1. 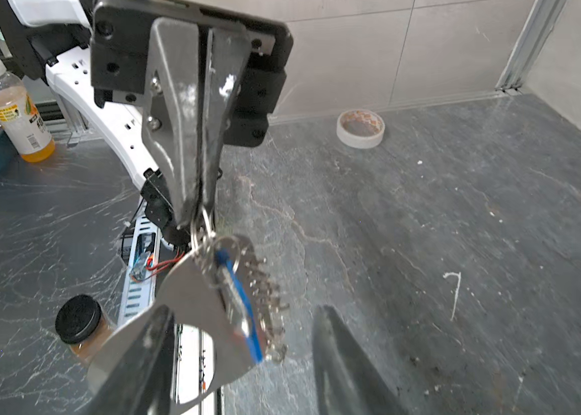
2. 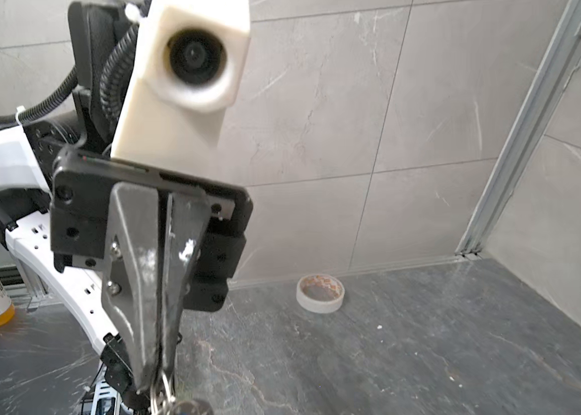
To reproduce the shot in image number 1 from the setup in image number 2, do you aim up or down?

down

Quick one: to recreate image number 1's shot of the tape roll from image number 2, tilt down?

yes

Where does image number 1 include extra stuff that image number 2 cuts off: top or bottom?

bottom

